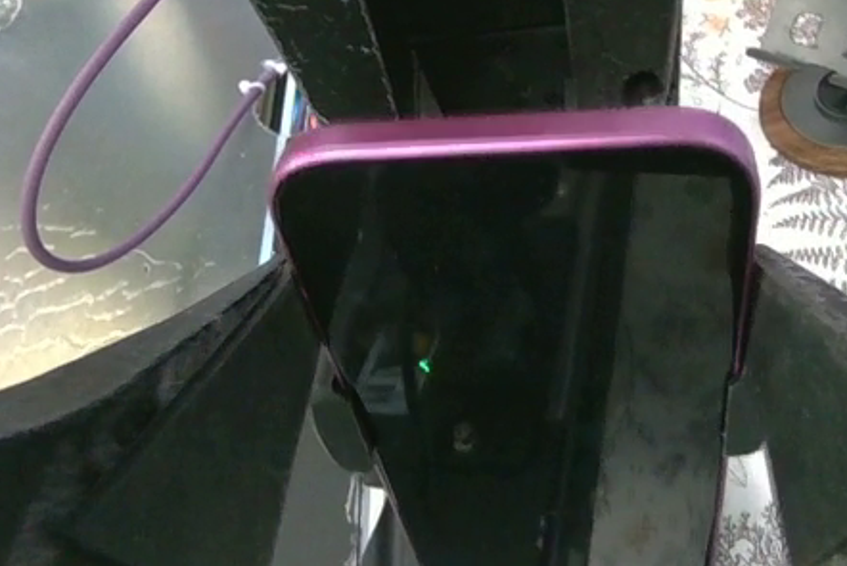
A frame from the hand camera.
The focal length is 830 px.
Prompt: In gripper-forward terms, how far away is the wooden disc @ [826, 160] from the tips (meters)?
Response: about 0.190 meters

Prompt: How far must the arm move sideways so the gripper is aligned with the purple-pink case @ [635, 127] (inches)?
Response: right: 0.6 inches

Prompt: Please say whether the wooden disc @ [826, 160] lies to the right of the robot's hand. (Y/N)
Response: Y

